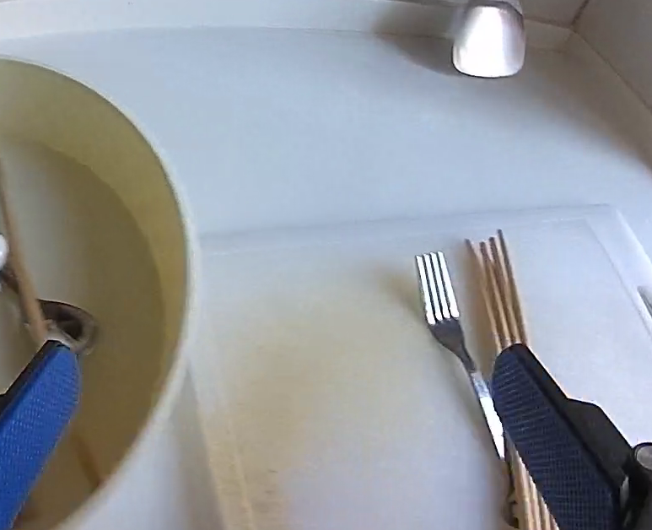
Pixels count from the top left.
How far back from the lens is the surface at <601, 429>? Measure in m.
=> About 0.081 m
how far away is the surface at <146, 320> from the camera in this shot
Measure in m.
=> About 0.251 m
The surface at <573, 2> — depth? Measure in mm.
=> About 578 mm
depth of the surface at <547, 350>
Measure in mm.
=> About 321 mm
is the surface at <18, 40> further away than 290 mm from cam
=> Yes
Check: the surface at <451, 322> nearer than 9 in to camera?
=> No
